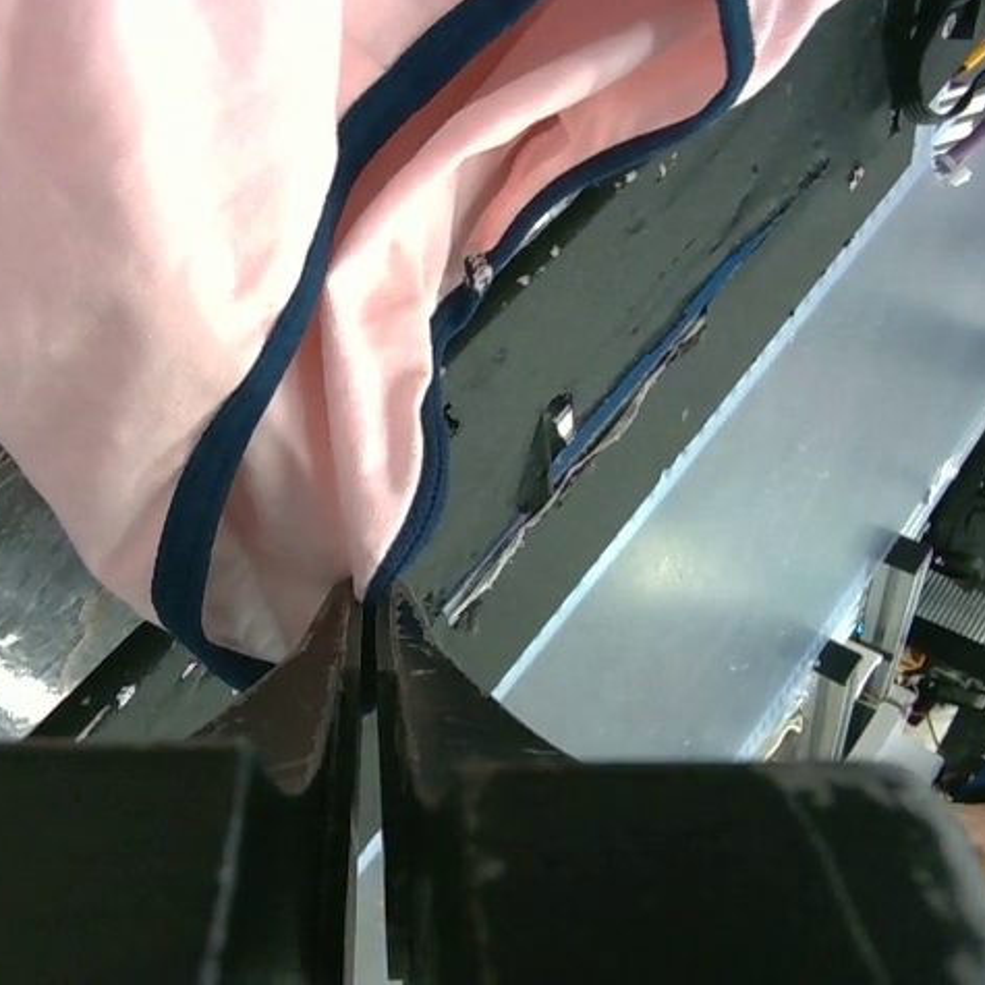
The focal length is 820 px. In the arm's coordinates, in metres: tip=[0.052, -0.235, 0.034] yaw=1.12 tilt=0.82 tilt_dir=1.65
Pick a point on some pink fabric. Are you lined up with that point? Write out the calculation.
Pink fabric: pixel (65, 187)
Spot straight below the gripper: (277, 533)
Gap right in the picture ≈ -0.040 m
Gap up in the picture ≈ 0.074 m
Picture right, in the arm's axes = (cos(yaw), sin(yaw)) = (cos(1.12), sin(1.12)) = (0.436, 0.900)
Picture up, in the arm's axes = (-sin(yaw), cos(yaw)) = (-0.900, 0.436)
Move = gap right × picture right + gap up × picture up = -0.040 × (0.436, 0.900) + 0.074 × (-0.900, 0.436) = (-0.084, -0.004) m
Target = tip + move = (0.052, -0.235) + (-0.084, -0.004) = (-0.032, -0.239) m
Length of the move = √((-0.084)² + (-0.004)²) = 0.084 m
Lined up (within 0.02 m)? 0.084 ≥ 0.02, so no
